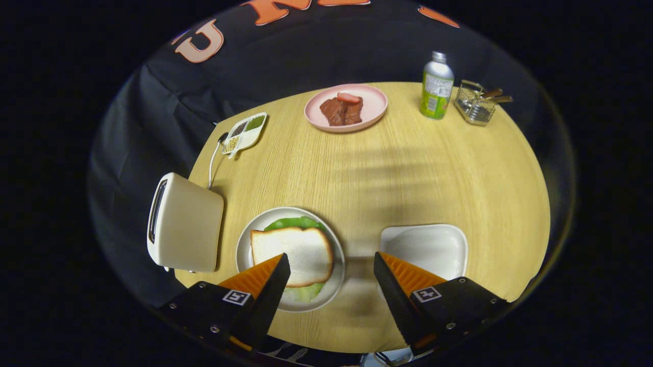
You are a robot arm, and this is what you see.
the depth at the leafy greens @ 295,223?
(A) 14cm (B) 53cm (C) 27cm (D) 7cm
(C) 27cm
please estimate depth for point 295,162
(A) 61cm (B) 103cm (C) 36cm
(C) 36cm
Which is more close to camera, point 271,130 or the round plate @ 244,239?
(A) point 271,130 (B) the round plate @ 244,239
(B) the round plate @ 244,239
